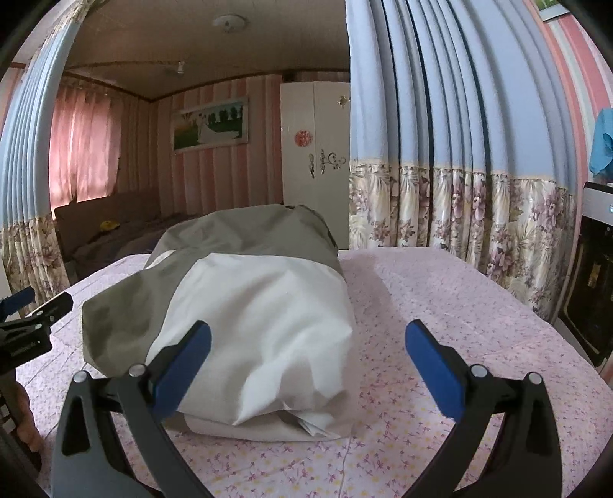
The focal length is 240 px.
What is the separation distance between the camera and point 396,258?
1.732 feet

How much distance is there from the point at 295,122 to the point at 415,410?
2.802 meters

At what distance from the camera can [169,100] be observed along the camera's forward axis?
2.768 metres

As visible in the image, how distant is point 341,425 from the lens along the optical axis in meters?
0.134

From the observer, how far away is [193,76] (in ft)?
7.628

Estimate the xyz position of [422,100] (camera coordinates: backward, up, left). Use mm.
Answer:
(-505, 424, -324)

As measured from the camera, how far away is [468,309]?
0.286 metres

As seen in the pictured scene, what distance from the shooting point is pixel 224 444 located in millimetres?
130

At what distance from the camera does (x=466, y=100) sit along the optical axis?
47.0 cm

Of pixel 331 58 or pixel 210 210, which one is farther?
pixel 210 210

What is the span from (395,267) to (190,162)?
3.575 m

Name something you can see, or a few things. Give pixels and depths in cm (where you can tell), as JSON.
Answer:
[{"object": "garment", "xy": [249, 299], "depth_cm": 18.0}, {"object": "dark appliance", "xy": [590, 276]}, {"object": "table cover", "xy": [441, 299], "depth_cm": 32.7}]

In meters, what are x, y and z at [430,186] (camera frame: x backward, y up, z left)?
(-0.593, 0.186, -0.353)

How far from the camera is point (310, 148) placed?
2506mm

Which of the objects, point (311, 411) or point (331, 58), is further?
point (331, 58)

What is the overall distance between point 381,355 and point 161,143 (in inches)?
162.01

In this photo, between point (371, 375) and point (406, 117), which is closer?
point (371, 375)

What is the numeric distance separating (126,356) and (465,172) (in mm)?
788
